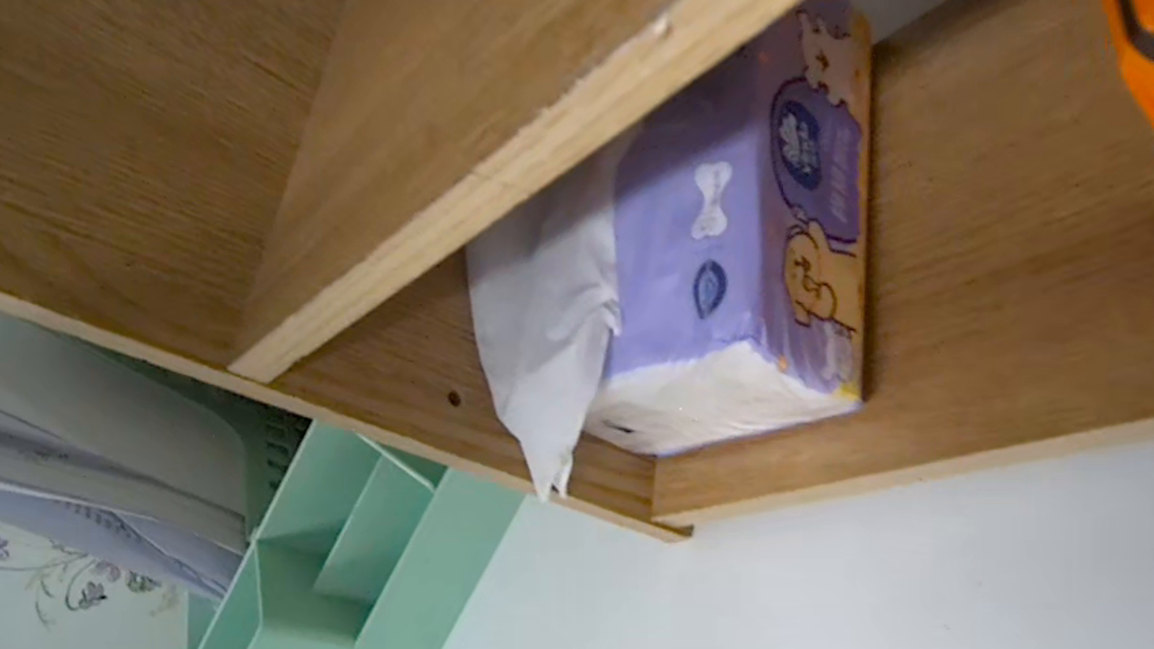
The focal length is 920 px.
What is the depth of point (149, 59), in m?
0.25
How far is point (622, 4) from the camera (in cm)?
12.4
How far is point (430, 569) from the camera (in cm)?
42.4
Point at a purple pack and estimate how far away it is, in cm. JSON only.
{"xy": [750, 162], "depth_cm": 24.3}
